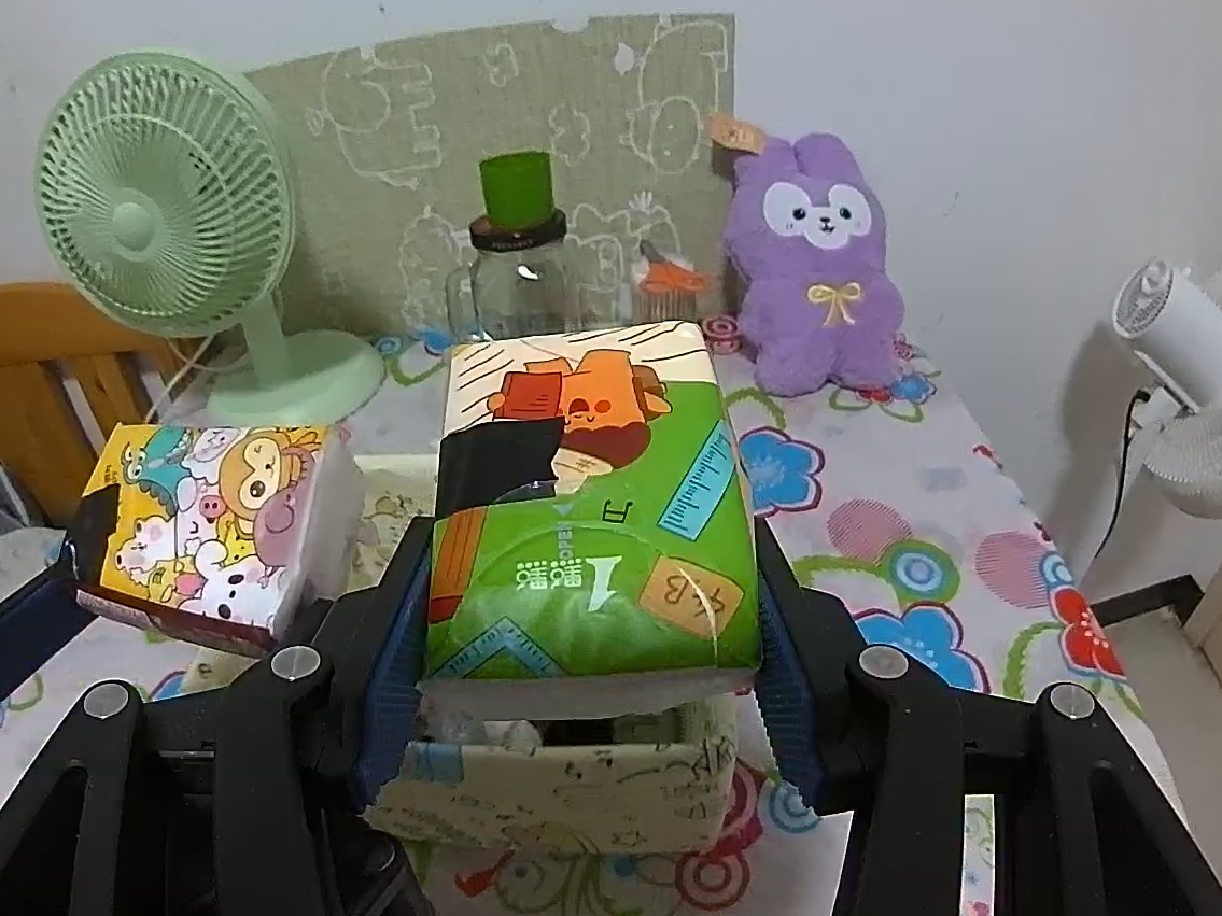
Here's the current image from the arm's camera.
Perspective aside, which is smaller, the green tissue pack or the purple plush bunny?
the green tissue pack

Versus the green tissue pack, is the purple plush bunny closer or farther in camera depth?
farther

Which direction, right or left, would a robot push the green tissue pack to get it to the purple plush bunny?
right

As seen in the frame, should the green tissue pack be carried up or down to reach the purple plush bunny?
up

